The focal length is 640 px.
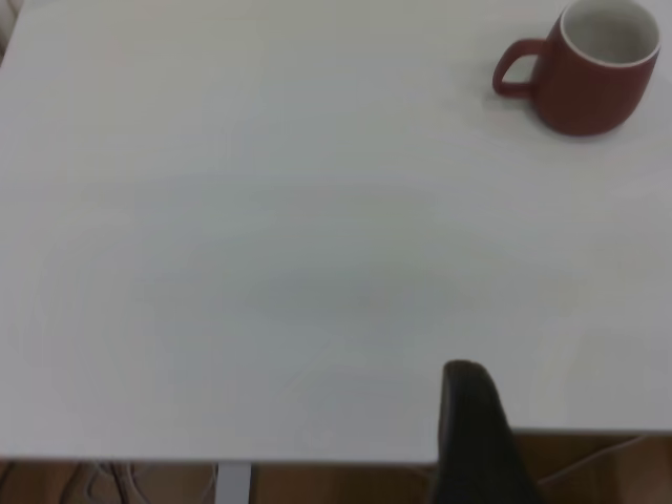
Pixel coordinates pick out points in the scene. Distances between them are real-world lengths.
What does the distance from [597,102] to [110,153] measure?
0.400 meters

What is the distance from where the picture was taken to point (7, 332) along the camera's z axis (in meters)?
0.481

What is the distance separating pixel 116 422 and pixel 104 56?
342 millimetres

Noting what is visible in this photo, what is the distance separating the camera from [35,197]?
0.532 metres

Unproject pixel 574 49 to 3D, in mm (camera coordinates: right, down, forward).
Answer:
(171, -155, 479)

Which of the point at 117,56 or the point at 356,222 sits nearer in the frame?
the point at 356,222

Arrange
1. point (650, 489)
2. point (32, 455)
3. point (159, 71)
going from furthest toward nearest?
1. point (650, 489)
2. point (159, 71)
3. point (32, 455)

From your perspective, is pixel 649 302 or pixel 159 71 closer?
pixel 649 302

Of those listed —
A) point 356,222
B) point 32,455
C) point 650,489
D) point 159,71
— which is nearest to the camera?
point 32,455

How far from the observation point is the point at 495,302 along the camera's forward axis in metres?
0.485

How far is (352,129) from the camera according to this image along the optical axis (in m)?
0.558

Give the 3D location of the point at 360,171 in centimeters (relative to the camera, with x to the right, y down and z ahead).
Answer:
(1.5, -7.4, 53.9)

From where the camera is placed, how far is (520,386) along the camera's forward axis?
45.7 centimetres

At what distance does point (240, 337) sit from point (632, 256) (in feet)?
1.005

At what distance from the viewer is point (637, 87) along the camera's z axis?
19.65 inches

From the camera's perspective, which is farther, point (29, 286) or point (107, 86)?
point (107, 86)

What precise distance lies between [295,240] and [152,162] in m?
0.144

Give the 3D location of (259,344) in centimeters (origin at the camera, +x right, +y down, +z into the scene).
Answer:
(-6.1, 6.3, 47.2)

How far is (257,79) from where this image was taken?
23.00 inches

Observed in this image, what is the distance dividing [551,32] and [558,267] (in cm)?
18.5

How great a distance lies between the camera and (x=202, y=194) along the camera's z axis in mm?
530

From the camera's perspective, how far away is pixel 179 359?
46.9cm

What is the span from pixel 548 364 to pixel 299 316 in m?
0.184
